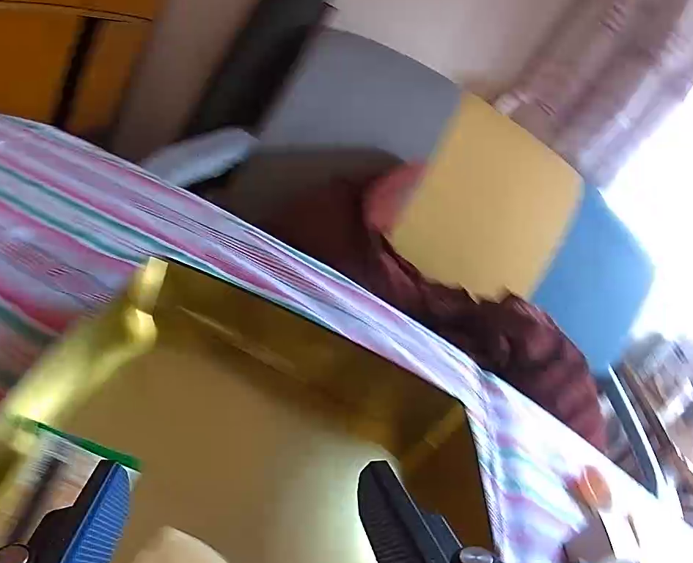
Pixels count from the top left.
Tell which is farther away: the spot at pixel <436, 232> or the spot at pixel <44, 470>. Format: JSON Answer: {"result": "spot at pixel <436, 232>"}
Tell me: the spot at pixel <45, 507> or the spot at pixel <160, 265>, which is nearer the camera? Format: JSON Answer: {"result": "spot at pixel <45, 507>"}
Need to know the nearer one: the spot at pixel <523, 361> or the spot at pixel <550, 113>. Format: JSON Answer: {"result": "spot at pixel <523, 361>"}
What's the distance from my viewpoint to the spot at pixel <353, 226> in inches? Format: JSON Answer: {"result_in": 32.5}
How far off is the spot at pixel <44, 470> from the spot at pixel <160, 265> in inches? Format: JSON Answer: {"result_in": 7.1}
What distance is there between the spot at pixel <436, 232> and the spot at pixel <353, 226> in inches? Format: JSON Answer: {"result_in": 11.9}
